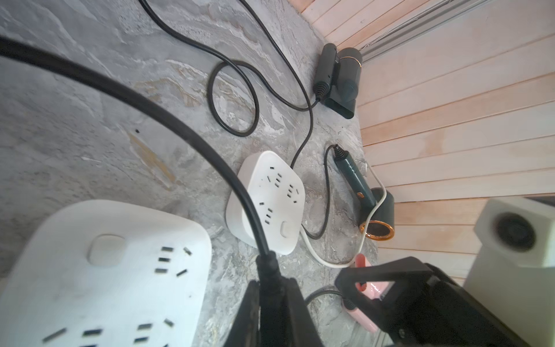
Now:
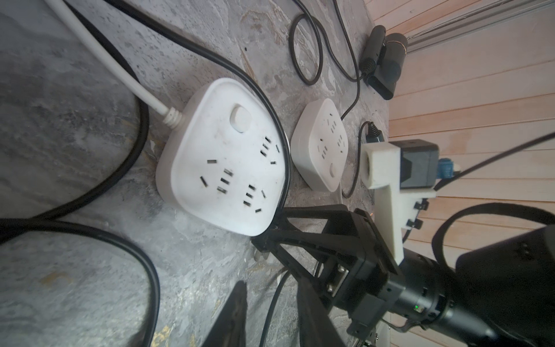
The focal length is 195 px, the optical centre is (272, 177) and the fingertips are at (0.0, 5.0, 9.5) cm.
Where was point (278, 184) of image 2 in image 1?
[195, 295]
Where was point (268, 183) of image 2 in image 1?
[176, 304]
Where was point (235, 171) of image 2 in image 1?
[106, 324]
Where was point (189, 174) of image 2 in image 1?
out of view
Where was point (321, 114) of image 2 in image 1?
[256, 175]
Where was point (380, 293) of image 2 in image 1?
out of view
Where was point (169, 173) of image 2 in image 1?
out of view
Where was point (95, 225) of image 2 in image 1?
out of view
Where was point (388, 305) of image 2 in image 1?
out of view
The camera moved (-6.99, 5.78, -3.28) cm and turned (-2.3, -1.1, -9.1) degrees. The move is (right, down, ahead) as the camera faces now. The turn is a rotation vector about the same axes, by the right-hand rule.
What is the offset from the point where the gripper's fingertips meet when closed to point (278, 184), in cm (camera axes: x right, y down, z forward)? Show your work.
In image 1: (195, 295)
Lens distortion: small
Corrected for the turn = (195, 295) rotated by (2.3, 1.1, 9.1) degrees = (184, 271)
Disparity in x = 184 - 278 = -94 px
Pixels from centre = 184 - 272 = -88 px
Depth = (focal length * move right - pixels from centre * move ahead) / disparity = (195 * (-6.99) - (-88) * (-3.28)) / (-94) = (-1363.05 - 288.64) / (-94) = -1651.69 / (-94) = 17.6 cm
Right of the camera = (x - centre x) * depth / focal length = (278 - 272) * 17.6 / 195 = 0.5 cm
Down from the camera = (y - centre y) * depth / focal length = (184 - 177) * 17.6 / 195 = 0.6 cm
From the fingertips = (right, down, depth) - fingertips = (0.5, 0.6, 17.6) - (0.0, 5.0, 9.5) = (0.5, -4.4, 8.1) cm
Between the fingers? no
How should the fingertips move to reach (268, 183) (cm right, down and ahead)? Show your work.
In image 1: (176, 304)
Lens distortion: small
Corrected for the turn = (176, 304) rotated by (2.3, 1.1, 9.1) degrees = (165, 276)
Disparity in x = 165 - 268 = -103 px
Pixels from centre = 165 - 272 = -107 px
Depth = (focal length * move right - pixels from centre * move ahead) / disparity = (195 * (-6.99) - (-107) * (-3.28)) / (-103) = (-1363.05 - 350.96) / (-103) = -1714.01 / (-103) = 16.6 cm
Right of the camera = (x - centre x) * depth / focal length = (268 - 272) * 16.6 / 195 = -0.3 cm
Down from the camera = (y - centre y) * depth / focal length = (183 - 177) * 16.6 / 195 = 0.5 cm
From the fingertips = (right, down, depth) - fingertips = (-0.3, 0.5, 16.6) - (0.0, 5.0, 9.5) = (-0.3, -4.5, 7.1) cm
Between the fingers? no
